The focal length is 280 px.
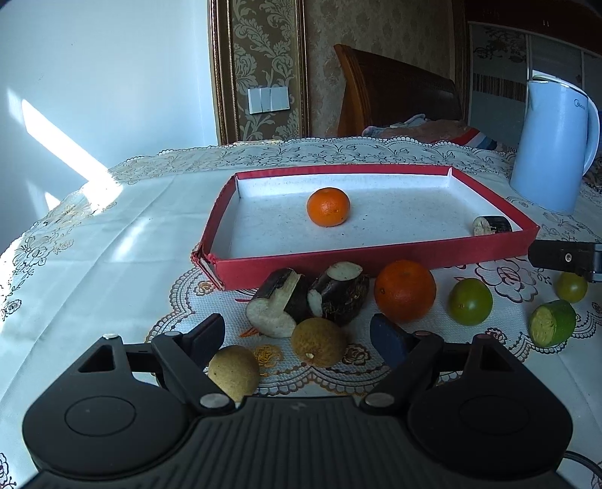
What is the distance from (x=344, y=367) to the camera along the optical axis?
0.153 meters

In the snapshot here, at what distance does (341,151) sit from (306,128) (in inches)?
23.87

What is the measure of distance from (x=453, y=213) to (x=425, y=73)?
1933mm

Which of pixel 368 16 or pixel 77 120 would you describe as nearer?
pixel 77 120

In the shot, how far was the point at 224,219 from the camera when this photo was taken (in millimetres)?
277

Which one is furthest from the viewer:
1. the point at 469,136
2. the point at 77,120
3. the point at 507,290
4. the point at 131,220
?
the point at 469,136

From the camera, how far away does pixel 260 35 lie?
75.5 centimetres

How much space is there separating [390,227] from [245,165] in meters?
0.308

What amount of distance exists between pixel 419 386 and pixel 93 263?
0.309 metres

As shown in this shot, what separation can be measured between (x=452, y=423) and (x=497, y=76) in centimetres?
397.8

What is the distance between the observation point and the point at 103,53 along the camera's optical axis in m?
0.510

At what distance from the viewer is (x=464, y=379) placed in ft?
0.202

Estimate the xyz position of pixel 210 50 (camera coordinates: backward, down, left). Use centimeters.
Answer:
(-67.1, -61.0, 26.8)

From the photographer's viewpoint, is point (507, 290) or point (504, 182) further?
point (504, 182)

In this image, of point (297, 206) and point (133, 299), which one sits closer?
point (133, 299)

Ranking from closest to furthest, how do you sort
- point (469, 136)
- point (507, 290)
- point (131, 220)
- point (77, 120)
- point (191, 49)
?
point (507, 290) < point (131, 220) < point (77, 120) < point (191, 49) < point (469, 136)

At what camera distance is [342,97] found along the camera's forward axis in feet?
3.961

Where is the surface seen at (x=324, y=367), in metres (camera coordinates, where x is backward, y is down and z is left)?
(-0.149, 0.066, -0.015)

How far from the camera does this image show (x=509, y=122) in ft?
8.205

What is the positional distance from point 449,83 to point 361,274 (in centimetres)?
273.1

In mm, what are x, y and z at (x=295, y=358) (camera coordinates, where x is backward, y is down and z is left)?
(-160, 65, 2)

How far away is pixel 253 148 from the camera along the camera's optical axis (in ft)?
1.950

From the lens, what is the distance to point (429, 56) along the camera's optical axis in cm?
167.5
